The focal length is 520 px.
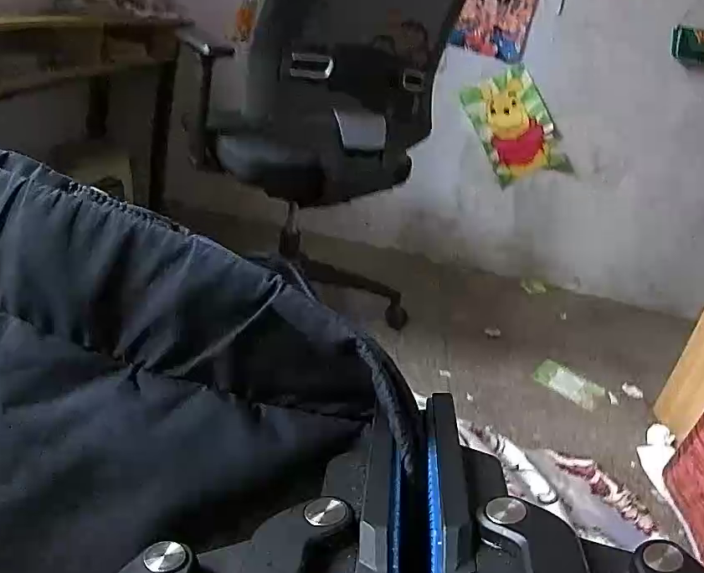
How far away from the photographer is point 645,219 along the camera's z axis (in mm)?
1749

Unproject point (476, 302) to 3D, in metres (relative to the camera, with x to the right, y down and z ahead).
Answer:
(0.411, 0.055, 1.672)

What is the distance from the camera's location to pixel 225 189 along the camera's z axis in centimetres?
189.9

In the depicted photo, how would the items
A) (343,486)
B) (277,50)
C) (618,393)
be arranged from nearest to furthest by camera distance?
(343,486) → (277,50) → (618,393)

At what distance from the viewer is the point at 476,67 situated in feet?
5.286

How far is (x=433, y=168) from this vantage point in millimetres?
1785

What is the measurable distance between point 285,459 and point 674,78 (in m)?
1.980

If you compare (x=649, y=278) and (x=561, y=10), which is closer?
(x=561, y=10)

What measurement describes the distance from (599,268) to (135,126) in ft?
6.219

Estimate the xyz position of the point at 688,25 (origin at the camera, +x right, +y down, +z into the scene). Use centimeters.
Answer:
(120.1, -96.0, 140.4)

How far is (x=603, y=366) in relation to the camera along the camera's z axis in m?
1.460

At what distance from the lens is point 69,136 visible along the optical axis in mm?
1662

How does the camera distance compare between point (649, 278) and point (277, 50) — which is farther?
point (649, 278)

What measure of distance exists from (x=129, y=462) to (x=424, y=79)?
1.057 meters

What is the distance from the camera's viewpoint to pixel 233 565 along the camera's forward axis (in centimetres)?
7.1

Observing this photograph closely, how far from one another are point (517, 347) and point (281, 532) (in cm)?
149.7

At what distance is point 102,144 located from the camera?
4.988 ft

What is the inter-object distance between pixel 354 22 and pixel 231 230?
1.059m

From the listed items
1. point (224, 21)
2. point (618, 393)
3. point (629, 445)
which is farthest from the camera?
point (224, 21)

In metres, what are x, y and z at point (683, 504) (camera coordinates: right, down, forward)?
(0.611, 0.418, 0.759)

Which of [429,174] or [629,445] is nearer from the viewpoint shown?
[629,445]

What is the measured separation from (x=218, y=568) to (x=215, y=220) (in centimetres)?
186.1

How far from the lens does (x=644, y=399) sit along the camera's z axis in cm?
133.3
